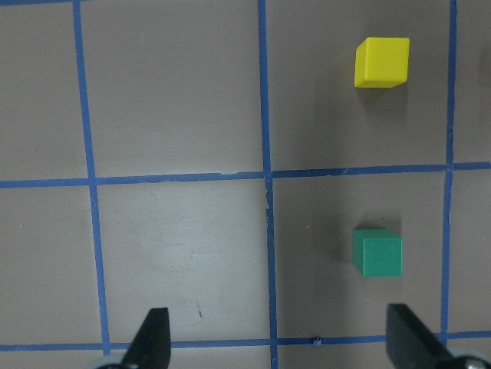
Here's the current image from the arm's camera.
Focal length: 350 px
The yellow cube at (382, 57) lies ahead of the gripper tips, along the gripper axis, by 0.273m.
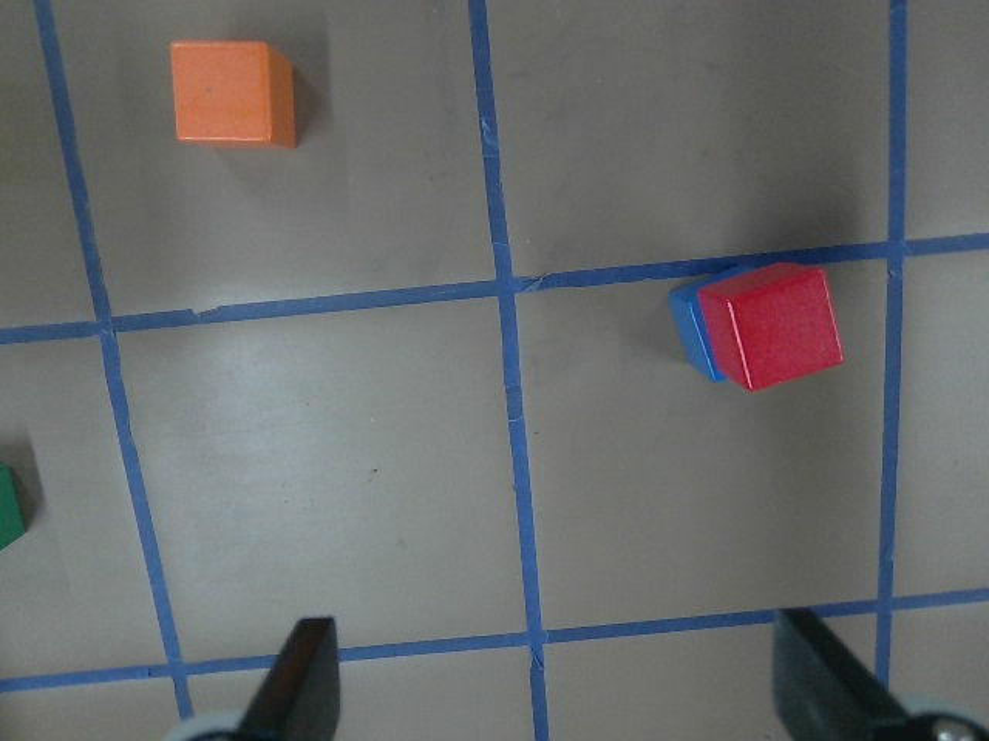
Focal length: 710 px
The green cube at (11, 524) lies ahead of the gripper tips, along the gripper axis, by 0.289m.
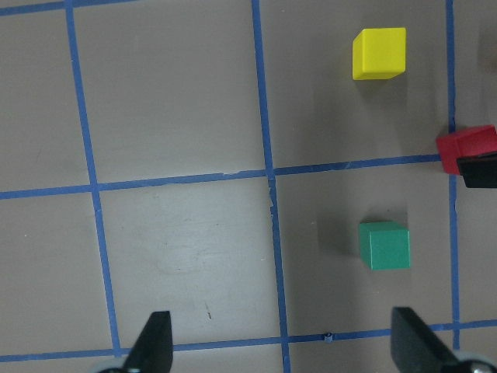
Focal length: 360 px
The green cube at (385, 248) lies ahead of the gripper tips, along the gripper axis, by 0.282m.
